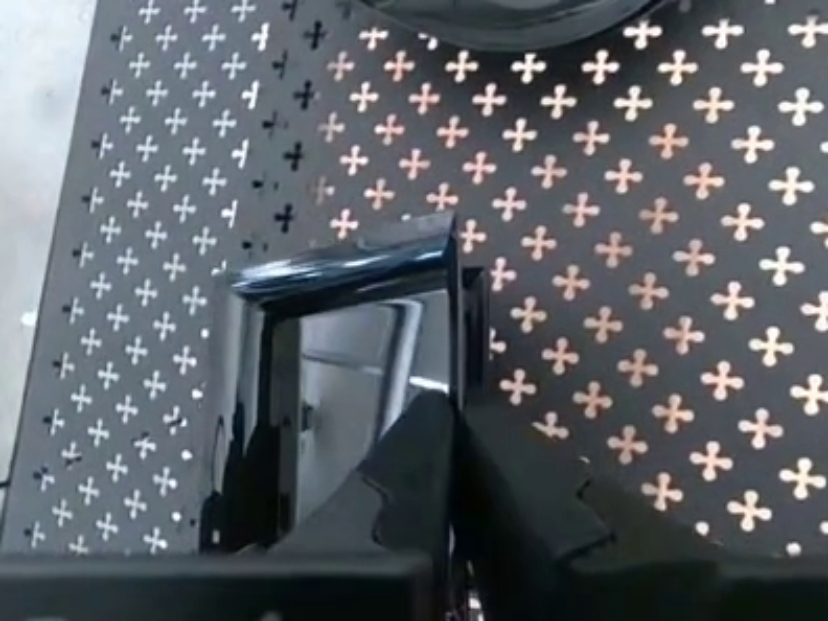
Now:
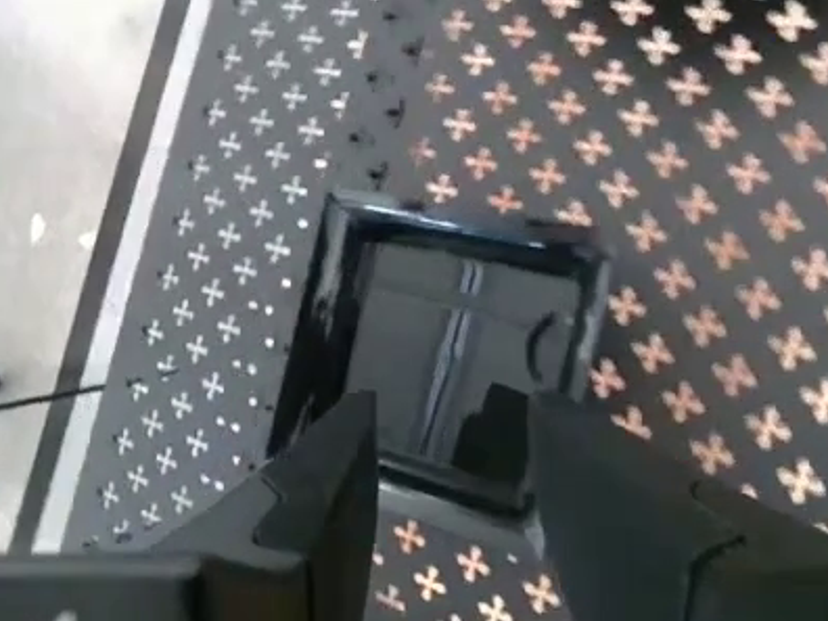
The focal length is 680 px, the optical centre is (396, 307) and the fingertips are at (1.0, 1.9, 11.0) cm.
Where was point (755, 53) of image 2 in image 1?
[609, 66]
